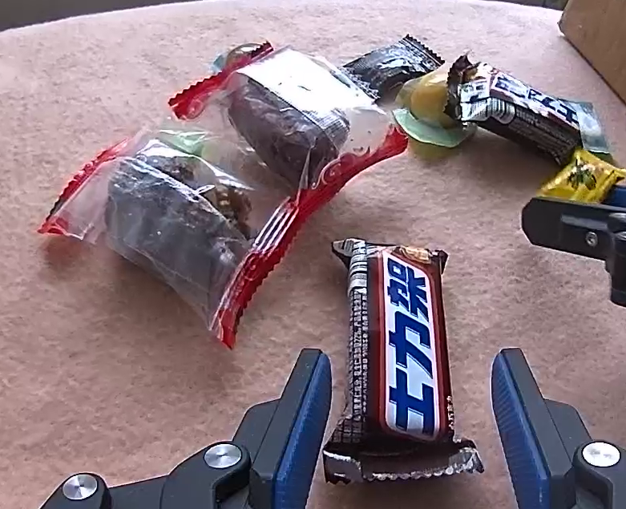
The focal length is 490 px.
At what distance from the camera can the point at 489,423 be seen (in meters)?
0.139

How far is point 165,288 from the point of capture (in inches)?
6.10

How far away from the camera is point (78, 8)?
0.599 metres

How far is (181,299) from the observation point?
15.3 cm

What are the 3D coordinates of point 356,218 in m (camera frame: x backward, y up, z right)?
(-0.180, 0.013, 0.016)

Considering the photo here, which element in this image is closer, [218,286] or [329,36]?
[218,286]

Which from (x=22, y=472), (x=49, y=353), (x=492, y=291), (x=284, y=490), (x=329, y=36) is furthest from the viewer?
(x=329, y=36)

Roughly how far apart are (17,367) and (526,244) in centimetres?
18.9

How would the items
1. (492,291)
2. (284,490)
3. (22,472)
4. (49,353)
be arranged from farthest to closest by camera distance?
(492,291) > (49,353) > (22,472) > (284,490)

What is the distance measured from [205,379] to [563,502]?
0.102 m

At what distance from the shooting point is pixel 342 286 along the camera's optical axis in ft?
0.535

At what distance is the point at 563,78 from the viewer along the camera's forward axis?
0.261 meters

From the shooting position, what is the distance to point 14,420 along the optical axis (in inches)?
4.81

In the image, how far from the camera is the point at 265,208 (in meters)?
0.160

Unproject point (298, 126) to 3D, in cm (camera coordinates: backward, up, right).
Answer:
(-16.1, 4.2, -0.6)

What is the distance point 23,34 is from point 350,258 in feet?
0.742

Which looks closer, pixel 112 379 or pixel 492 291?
pixel 112 379

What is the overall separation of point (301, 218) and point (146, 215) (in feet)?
0.166

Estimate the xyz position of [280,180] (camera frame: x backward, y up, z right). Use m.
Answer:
(-0.166, 0.025, -0.011)

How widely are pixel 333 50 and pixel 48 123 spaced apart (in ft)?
0.475

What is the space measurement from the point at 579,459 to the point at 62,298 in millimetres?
150

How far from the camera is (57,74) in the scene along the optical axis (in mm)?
206
